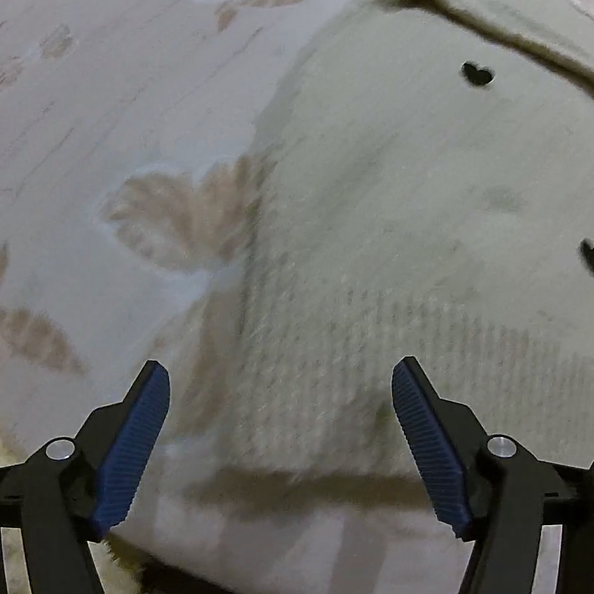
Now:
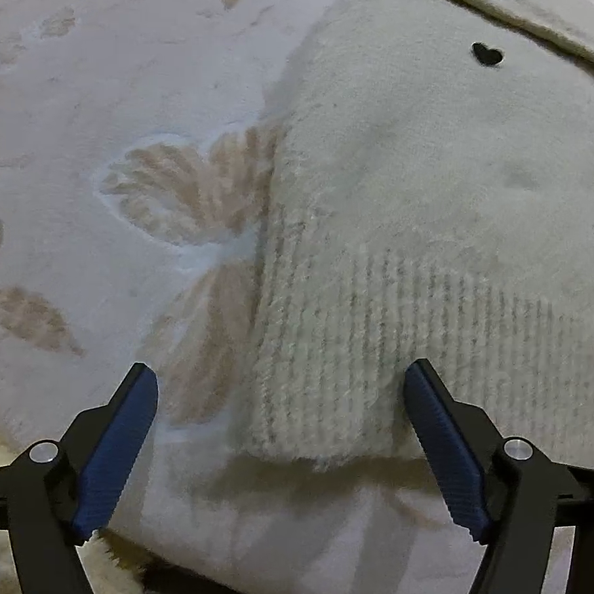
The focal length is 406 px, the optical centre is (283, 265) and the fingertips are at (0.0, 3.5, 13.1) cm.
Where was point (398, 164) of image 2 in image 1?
[381, 193]
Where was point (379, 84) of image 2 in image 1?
[366, 111]
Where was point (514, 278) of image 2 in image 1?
[491, 305]
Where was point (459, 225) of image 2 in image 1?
[438, 252]
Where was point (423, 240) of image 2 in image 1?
[402, 268]
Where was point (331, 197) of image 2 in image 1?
[314, 228]
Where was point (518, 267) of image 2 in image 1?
[496, 293]
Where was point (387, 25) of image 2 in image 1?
[378, 47]
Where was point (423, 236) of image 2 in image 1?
[402, 265]
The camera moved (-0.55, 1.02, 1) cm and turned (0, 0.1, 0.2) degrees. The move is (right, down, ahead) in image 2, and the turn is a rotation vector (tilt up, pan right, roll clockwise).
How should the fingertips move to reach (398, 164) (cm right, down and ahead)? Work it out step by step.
Same point in image 1: (381, 193)
Lens distortion: small
Without the rotation = (381, 193) rotated by (0, -0.1, -0.2) degrees = (380, 193)
Shift in y = 193 − 164 = 29 px
Pixels from centre = 193 − 265 = -72 px
Depth = (focal length × move down − pixels from centre × move ahead) ÷ shift = (406 × 1.02 − (-72) × 1) ÷ 29 = (414.12 − (-72)) ÷ 29 = 486.12 ÷ 29 = 16.8 cm
Right of the camera ≈ 5.0 cm
Down from the camera ≈ -4.4 cm
Offset = (right, down, depth) − fingertips = (5.0, -4.4, 16.8) − (0.0, 3.5, 13.1) = (5.0, -7.9, 3.7) cm
Between the fingers? no
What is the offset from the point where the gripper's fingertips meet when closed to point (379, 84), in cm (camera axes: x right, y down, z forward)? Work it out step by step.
Same point in image 1: (366, 111)
Lens distortion: too large to triangulate
Depth by eye ≈ 17.2 cm
Right of the camera ≈ 4.5 cm
Down from the camera ≈ -8.4 cm
Offset = (right, down, depth) − fingertips = (4.5, -8.4, 17.2) − (0.0, 3.5, 13.1) = (4.5, -11.9, 4.1) cm
Between the fingers? no
